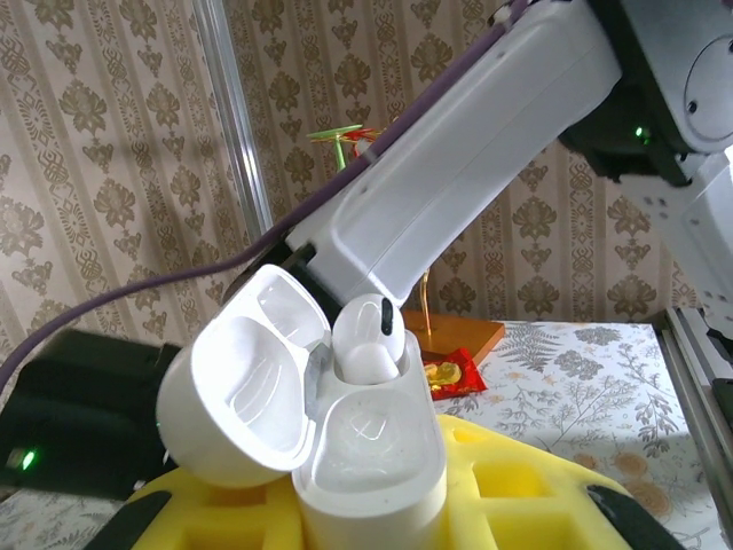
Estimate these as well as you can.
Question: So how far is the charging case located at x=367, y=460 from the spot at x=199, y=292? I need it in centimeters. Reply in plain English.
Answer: Measured point to point, the charging case located at x=367, y=460 and the spot at x=199, y=292 are 80.6 centimeters apart.

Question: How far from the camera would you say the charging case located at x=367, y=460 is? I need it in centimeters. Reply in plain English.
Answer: In camera coordinates, the charging case located at x=367, y=460 has a depth of 6.3 centimeters.

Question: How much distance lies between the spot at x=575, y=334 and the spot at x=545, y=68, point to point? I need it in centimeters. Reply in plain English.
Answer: Taking depth into account, the spot at x=575, y=334 and the spot at x=545, y=68 are 53.4 centimeters apart.

